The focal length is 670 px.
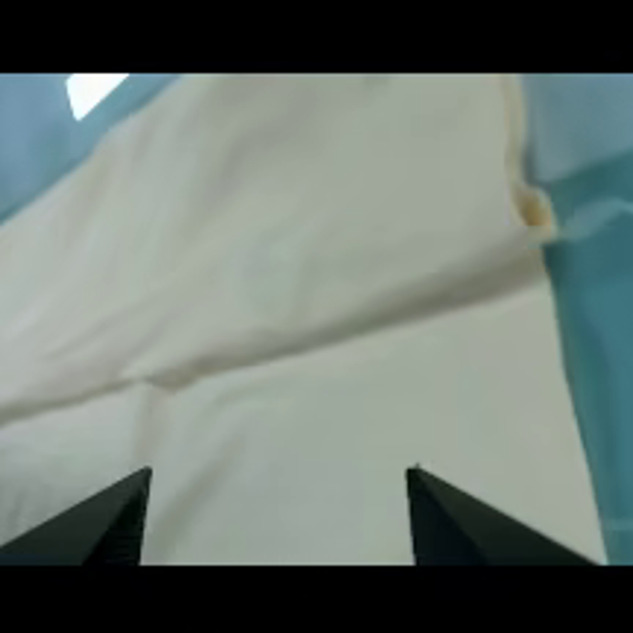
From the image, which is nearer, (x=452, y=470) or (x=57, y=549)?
(x=57, y=549)

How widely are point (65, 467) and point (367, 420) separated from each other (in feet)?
0.910

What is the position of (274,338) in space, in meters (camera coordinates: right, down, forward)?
(-0.021, 0.011, 0.336)

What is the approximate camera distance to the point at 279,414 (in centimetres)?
34.1

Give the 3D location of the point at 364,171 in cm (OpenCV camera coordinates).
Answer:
(2.0, -6.2, 29.2)

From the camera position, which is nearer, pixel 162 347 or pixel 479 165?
pixel 479 165

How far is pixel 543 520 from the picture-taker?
0.265 m

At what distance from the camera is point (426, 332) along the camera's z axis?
284mm

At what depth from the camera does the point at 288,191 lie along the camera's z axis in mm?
318

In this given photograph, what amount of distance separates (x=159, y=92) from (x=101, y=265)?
11.4 cm

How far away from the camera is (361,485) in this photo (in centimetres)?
31.6

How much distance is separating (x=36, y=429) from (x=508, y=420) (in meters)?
0.371

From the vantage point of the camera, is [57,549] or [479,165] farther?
[479,165]

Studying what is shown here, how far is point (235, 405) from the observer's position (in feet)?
1.180

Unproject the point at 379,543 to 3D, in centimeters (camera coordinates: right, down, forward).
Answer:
(3.0, 10.8, 31.5)

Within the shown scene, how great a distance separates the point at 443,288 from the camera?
276 mm

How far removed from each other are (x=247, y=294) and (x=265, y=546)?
0.140 metres

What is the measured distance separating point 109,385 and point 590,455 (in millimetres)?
295

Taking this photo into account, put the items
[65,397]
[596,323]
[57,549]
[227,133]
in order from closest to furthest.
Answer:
[57,549] < [596,323] < [227,133] < [65,397]

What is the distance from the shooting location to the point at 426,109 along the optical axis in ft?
0.891

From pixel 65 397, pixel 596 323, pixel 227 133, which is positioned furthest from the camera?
pixel 65 397

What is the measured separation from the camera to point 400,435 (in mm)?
299

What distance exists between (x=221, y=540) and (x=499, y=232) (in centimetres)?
24.0
